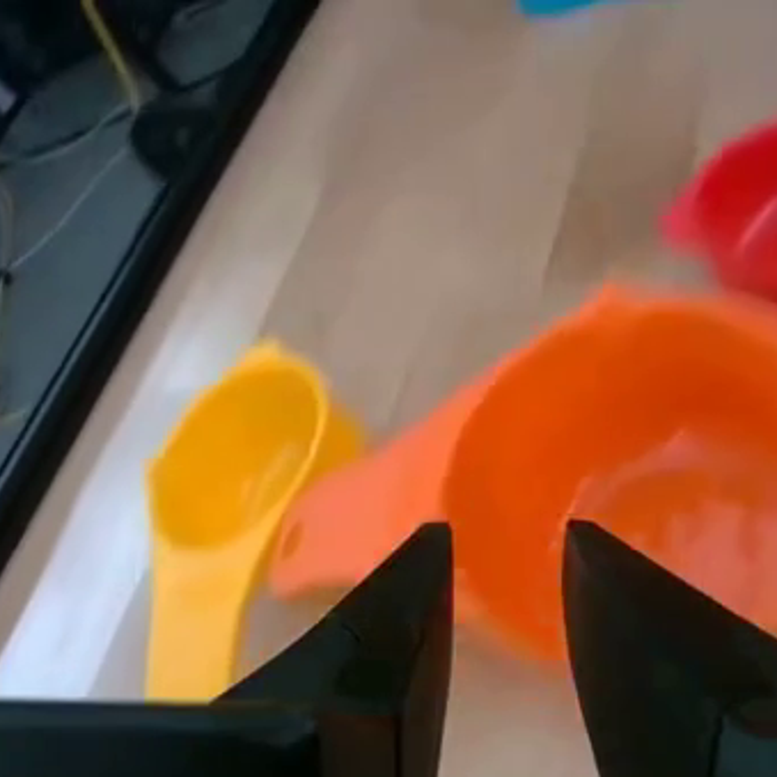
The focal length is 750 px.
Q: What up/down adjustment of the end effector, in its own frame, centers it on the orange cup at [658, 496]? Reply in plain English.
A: The up/down offset of the orange cup at [658, 496] from the tool axis, in the tool frame, is 2.7 cm down.
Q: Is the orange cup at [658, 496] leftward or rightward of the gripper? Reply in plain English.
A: The side of the gripper that the orange cup at [658, 496] is on is the right.
